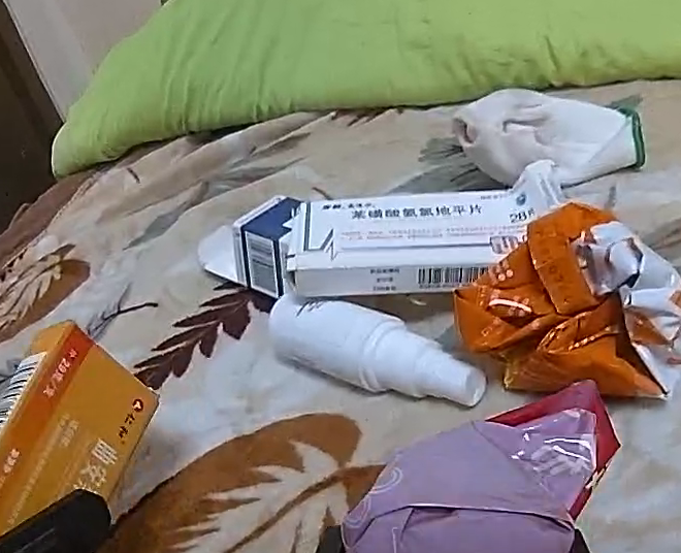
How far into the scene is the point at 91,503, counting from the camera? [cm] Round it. 17 centimeters
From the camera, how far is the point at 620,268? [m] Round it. 0.18 meters
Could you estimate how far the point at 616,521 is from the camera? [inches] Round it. 6 inches
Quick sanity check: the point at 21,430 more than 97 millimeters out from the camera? yes
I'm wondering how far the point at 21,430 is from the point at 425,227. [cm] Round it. 18 centimeters
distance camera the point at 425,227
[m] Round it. 0.27 meters
